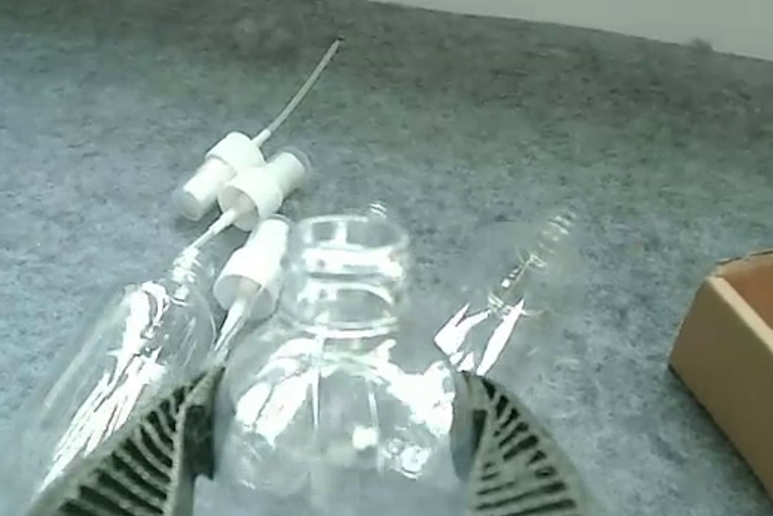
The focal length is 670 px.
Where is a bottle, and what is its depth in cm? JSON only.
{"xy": [338, 488], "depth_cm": 10.7}
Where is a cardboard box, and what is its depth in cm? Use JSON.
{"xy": [721, 354], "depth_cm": 19.7}
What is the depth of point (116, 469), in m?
0.093
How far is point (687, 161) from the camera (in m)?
0.305
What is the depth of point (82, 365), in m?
0.238
